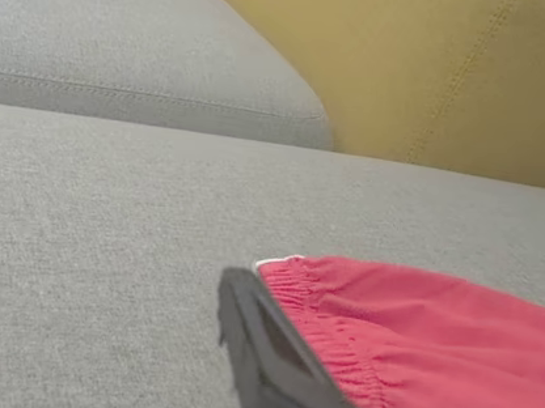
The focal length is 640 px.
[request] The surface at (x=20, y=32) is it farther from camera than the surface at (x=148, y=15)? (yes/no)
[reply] no
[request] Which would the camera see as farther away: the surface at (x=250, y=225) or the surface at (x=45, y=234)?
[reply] The more distant is the surface at (x=250, y=225).
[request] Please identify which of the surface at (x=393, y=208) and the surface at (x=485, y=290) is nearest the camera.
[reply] That would be the surface at (x=485, y=290).
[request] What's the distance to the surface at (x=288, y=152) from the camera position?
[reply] The camera is 19.7 inches from the surface at (x=288, y=152).
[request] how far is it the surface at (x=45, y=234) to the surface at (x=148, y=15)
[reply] The distance is about 18.6 inches.
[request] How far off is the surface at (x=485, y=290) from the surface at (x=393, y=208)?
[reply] I'd say 6.3 inches.
